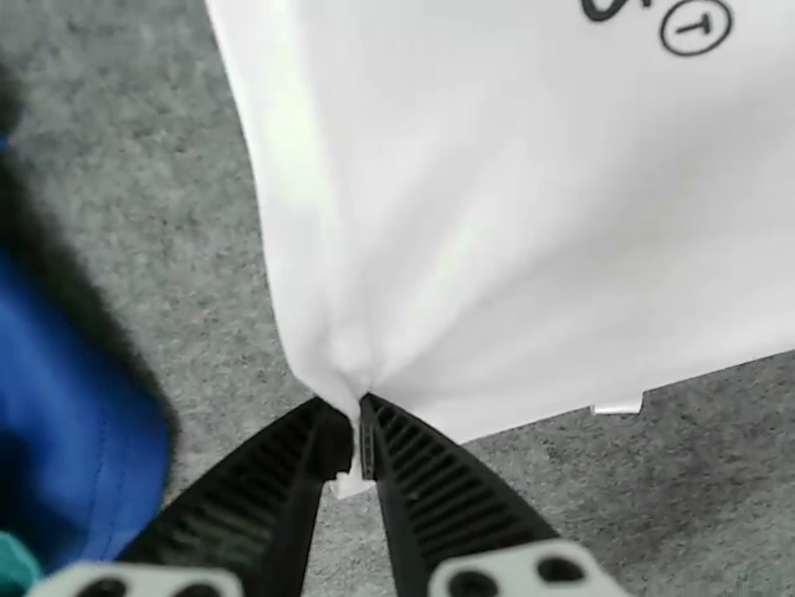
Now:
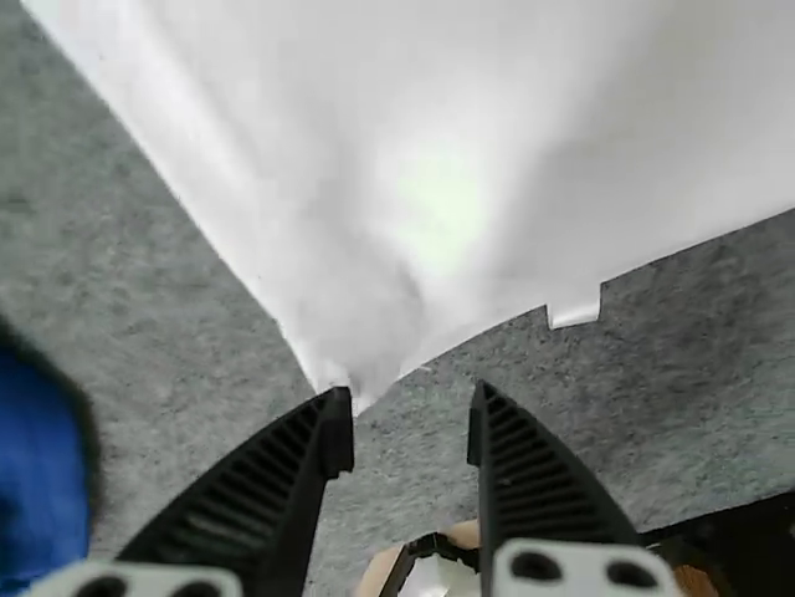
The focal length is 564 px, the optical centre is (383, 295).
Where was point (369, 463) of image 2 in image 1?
hidden
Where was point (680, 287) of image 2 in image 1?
[766, 376]
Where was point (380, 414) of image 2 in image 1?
hidden
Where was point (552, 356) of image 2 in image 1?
[629, 432]
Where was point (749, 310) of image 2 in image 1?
out of view
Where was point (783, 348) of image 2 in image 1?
out of view
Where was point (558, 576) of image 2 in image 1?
on the gripper
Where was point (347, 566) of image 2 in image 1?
out of view
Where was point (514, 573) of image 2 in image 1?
on the gripper
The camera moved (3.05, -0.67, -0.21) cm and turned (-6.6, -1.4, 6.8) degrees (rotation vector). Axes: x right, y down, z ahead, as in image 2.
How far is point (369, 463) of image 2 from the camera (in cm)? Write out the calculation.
Match in image 1: hidden, so can't triangulate
Estimated depth ≈ 20.8 cm
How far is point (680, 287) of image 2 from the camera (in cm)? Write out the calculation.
Match in image 1: (766, 376)
Lens distortion: small
Without the rotation = (766, 376) rotated by (6.6, 1.4, -6.8) degrees = (788, 264)
Disparity in x = 788 − 680 = 108 px
Pixels from centre = 788 − 383 = 405 px
Depth = (focal length × move right − pixels from centre × move ahead) ÷ disparity = (564 × 3.05 − 405 × (-0.21)) ÷ 108 = (1720.2 − (-85.05)) ÷ 108 = 1805.25 ÷ 108 = 16.7 cm
